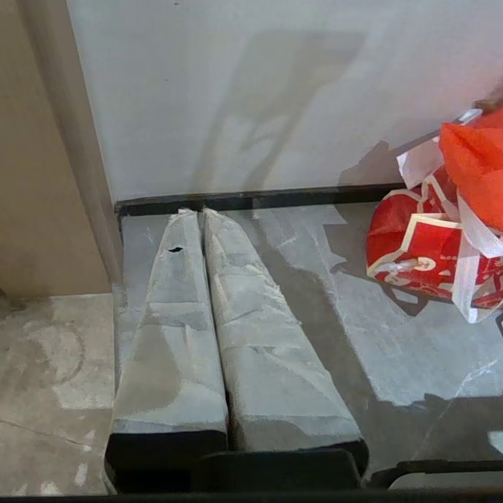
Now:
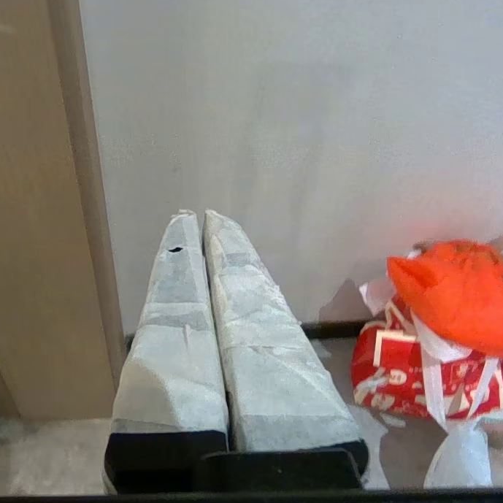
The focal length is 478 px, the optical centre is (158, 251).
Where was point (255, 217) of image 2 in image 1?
[280, 69]
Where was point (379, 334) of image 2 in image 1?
[414, 217]
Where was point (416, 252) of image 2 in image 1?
[476, 111]
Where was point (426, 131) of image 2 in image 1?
out of view
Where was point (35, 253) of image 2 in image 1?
out of view
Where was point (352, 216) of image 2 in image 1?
[407, 67]
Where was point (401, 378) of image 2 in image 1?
[430, 265]
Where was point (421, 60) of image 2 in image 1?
out of view
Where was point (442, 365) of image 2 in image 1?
[483, 257]
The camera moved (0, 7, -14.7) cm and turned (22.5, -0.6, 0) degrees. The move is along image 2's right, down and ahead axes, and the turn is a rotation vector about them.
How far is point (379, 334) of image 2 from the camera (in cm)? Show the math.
Match in image 1: (414, 217)
Lens distortion: small
With the camera's turn undone = (414, 217) rotated by (-22.5, 0.6, 0) degrees = (434, 411)
Shift in y = 411 - 334 = 77 px
Pixels from centre = 411 - 251 = 160 px
Depth = (focal length * move down - pixels from centre * move ahead) / shift = (478 * 7 - 160 * (-14.7)) / 77 = (3346 - (-2352)) / 77 = 5698 / 77 = 74.0 cm
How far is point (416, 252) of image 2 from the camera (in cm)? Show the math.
Match in image 1: (476, 111)
Lens distortion: small
With the camera's turn undone = (476, 111) rotated by (-22.5, 0.6, 0) degrees = (472, 302)
Shift in x = 472 - 416 = 56 px
Pixels from centre = 472 - 158 = 314 px
Depth = (focal length * move right - pixels from centre * move ahead) / shift = (478 * 0 - 314 * (-14.7)) / 56 = (0 - (-4615.8)) / 56 = 4615.8 / 56 = 82.4 cm
